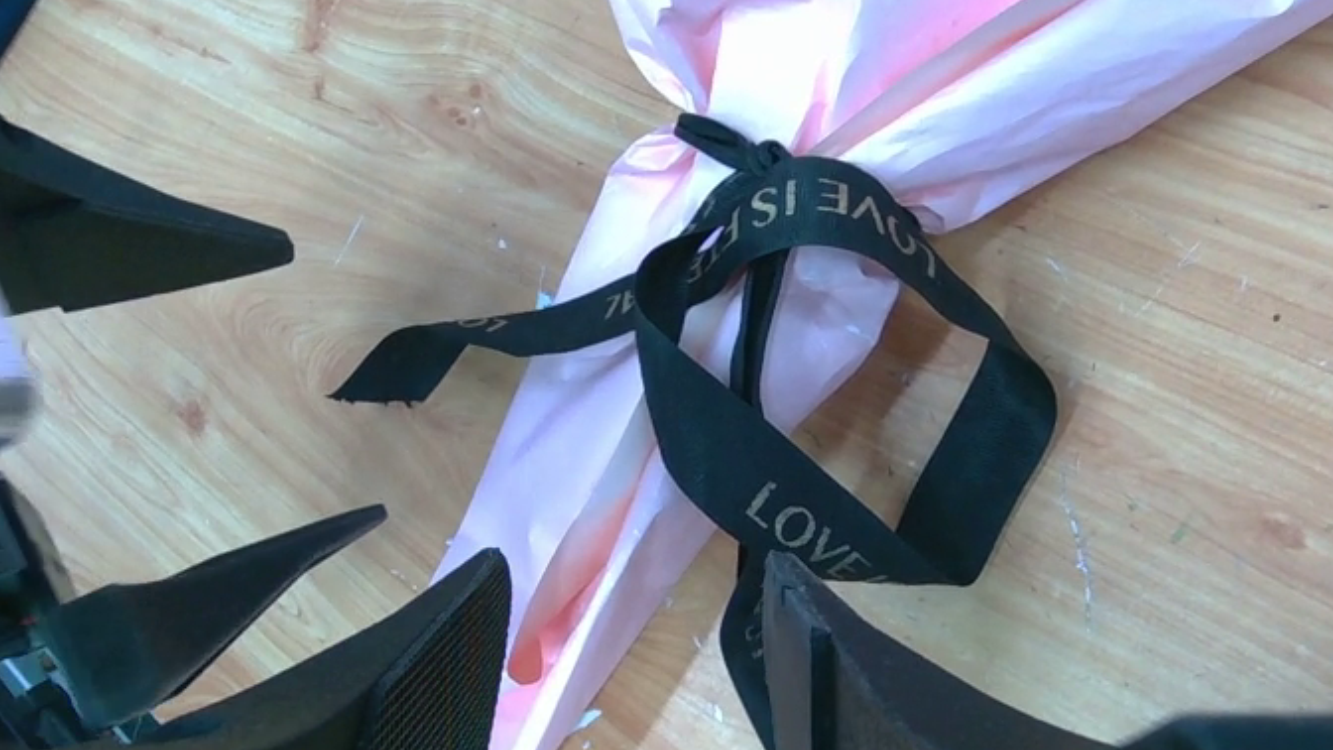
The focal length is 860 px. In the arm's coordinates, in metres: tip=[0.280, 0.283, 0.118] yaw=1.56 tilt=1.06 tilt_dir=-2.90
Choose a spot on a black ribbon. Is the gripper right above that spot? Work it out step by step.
Black ribbon: pixel (798, 199)
Where the gripper would land: (797, 576)
Error right in the image ≈ 0.021 m
Error up in the image ≈ 0.078 m
Image right, in the arm's axes = (cos(yaw), sin(yaw)) = (cos(1.56), sin(1.56)) = (0.011, 1.000)
Image up, in the arm's axes = (-sin(yaw), cos(yaw)) = (-1.000, 0.011)
Move = error right × image right + error up × image up = 0.021 × (0.011, 1.000) + 0.078 × (-1.000, 0.011) = (-0.078, 0.022) m
Goal = tip + move = (0.280, 0.283) + (-0.078, 0.022) = (0.202, 0.305) m
Length of the move = √((-0.078)² + 0.022²) = 0.081 m
Lined up (within 0.02 m)? 0.081 ≥ 0.02, so no
